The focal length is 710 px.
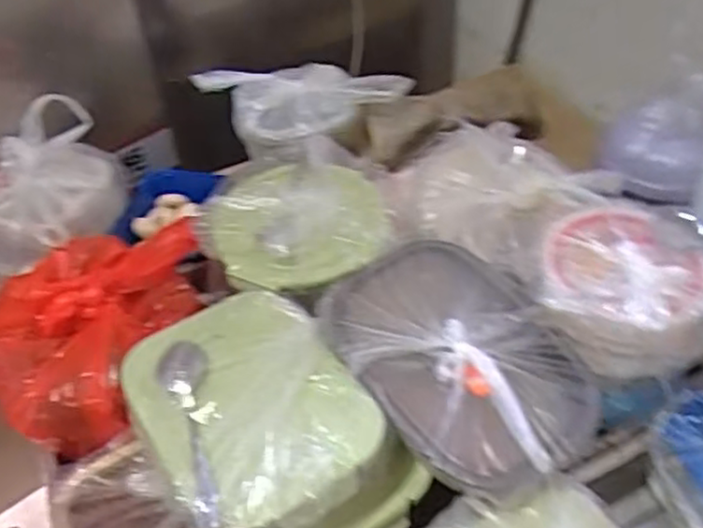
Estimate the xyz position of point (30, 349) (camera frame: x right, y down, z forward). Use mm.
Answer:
(-273, 73, 608)

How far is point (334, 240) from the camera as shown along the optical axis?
62.7 cm

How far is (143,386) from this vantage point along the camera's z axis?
0.545 meters

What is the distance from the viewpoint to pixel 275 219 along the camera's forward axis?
65.2cm

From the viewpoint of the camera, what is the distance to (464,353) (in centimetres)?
53.5

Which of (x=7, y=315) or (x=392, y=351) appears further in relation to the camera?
(x=7, y=315)

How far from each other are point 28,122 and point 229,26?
0.393m

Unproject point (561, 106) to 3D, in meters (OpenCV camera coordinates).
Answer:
(0.272, -0.204, 0.921)

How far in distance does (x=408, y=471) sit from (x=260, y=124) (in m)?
0.437

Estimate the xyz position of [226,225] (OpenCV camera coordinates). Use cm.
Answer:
(-11.3, -3.5, 64.6)

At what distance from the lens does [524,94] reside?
0.903 meters

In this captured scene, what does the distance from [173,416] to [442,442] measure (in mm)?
196

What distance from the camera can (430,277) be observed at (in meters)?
0.588

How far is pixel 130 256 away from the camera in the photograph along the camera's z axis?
26.32 inches

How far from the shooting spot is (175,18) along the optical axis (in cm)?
100.9

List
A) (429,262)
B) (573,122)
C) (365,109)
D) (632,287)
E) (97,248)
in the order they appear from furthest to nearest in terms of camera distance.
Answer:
(573,122), (365,109), (97,248), (429,262), (632,287)

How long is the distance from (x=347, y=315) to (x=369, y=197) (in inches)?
6.06

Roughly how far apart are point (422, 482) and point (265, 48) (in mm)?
754

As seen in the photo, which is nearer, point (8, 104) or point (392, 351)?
point (392, 351)

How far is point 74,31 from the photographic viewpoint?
0.943 m

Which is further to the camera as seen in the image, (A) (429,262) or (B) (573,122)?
(B) (573,122)

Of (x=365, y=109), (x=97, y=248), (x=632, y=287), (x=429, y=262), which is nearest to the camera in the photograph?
(x=632, y=287)

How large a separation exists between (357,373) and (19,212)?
0.398 m
